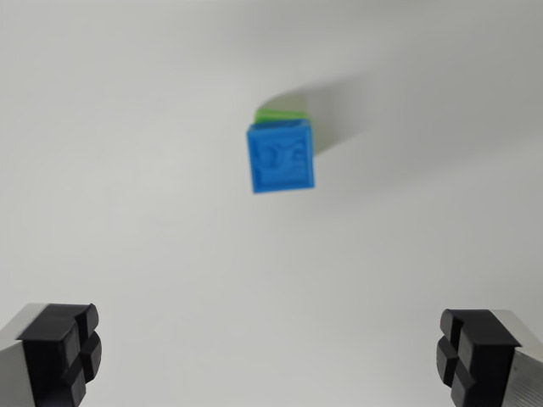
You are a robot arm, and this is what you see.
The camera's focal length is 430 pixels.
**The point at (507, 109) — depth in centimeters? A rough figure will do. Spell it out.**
forty-five centimetres

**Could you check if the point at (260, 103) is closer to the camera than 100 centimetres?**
yes

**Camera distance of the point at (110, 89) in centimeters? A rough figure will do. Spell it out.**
forty-four centimetres

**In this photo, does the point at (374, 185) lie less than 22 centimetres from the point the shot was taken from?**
no

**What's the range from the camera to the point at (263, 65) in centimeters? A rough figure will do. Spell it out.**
forty-four centimetres

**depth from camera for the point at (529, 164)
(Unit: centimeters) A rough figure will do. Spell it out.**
forty-six centimetres

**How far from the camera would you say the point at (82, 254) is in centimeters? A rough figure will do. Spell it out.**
fifty centimetres

